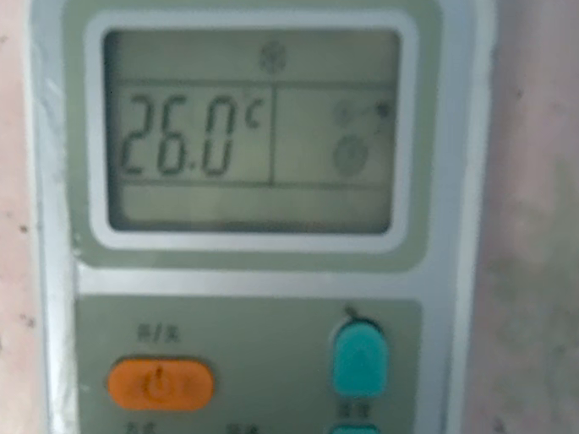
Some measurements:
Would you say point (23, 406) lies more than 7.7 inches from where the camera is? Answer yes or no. No
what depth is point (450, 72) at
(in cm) Roughly 7.2 centimeters from the viewpoint.
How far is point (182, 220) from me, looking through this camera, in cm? 7.0 centimeters, roughly.
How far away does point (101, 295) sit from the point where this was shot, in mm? Roughly 69 millimeters from the viewpoint.
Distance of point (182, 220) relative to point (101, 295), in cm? My estimate is 1.3 centimeters.
